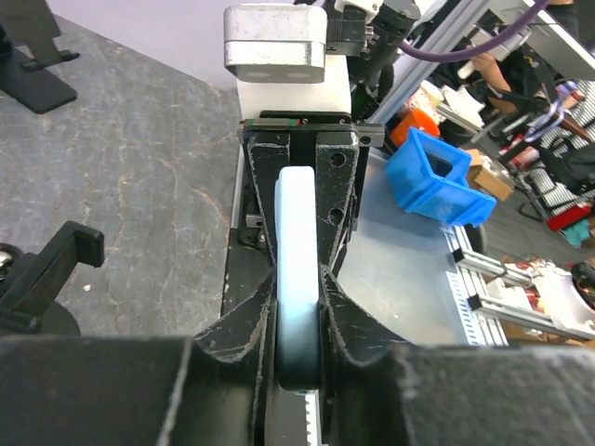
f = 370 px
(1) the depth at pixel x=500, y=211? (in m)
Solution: 3.179m or so.
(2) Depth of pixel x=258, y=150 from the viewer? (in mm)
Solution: Pixel x=258, y=150 sits about 186mm away.
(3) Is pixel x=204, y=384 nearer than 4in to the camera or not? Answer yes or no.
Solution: Yes
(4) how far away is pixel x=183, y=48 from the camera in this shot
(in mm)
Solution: About 688mm.
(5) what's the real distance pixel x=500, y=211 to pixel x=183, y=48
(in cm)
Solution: I get 318.0cm.
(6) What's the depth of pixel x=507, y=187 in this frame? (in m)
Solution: Its depth is about 3.018m.
